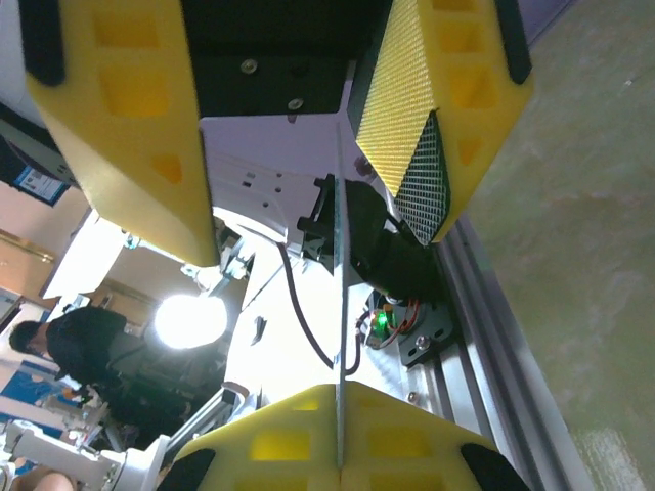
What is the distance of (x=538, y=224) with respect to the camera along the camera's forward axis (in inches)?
13.48

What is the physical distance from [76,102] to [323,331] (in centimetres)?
53.4

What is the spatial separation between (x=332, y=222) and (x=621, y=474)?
0.261 metres

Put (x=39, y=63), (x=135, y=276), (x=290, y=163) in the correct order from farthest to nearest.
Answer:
(x=135, y=276), (x=290, y=163), (x=39, y=63)

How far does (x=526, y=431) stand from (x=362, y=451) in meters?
0.256

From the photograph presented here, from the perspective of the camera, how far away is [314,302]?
656 mm

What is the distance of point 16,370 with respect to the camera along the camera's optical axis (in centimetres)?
326.9

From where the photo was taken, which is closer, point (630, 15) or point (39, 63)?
point (39, 63)

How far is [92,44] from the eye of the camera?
0.067 metres

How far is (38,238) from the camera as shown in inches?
131.02

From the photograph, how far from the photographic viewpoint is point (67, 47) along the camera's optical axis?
65mm

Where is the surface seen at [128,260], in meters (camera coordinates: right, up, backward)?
(-1.719, -0.120, -3.375)

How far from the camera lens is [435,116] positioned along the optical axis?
81mm

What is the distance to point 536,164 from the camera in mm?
380

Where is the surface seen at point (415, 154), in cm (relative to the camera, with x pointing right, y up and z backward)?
(1.9, 2.1, -9.2)

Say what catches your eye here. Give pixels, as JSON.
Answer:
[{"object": "credit card", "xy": [338, 306]}]

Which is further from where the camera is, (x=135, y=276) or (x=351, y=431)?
(x=135, y=276)

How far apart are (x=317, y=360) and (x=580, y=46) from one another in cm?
48.2
